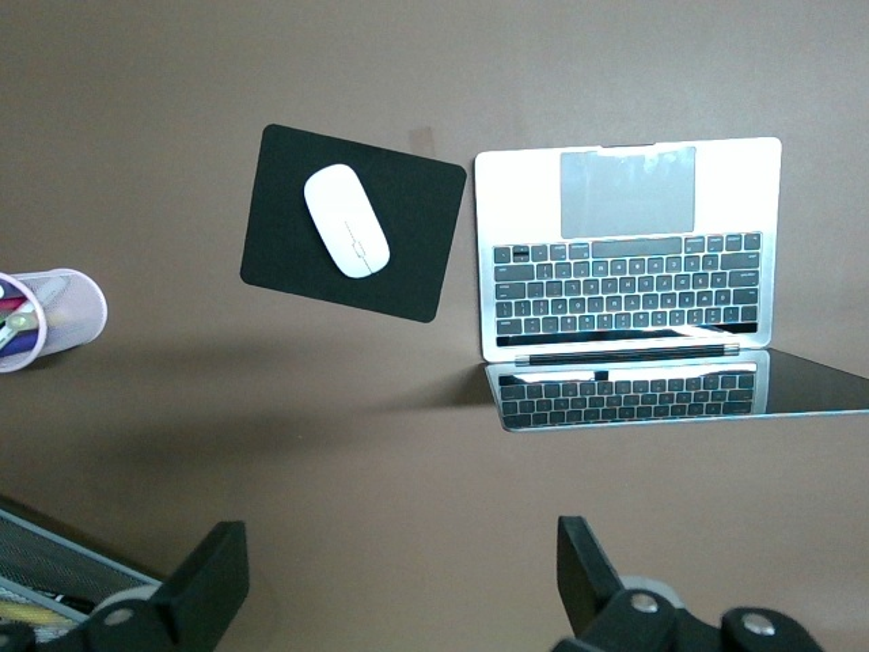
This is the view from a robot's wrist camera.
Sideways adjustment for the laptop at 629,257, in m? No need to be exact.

Right 0.20 metres

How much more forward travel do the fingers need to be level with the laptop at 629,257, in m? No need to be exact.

About 0.38 metres

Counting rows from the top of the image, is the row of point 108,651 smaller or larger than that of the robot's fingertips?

Larger

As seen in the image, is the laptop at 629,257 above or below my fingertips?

Above

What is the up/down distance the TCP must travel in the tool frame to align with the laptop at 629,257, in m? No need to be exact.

Up 0.10 metres

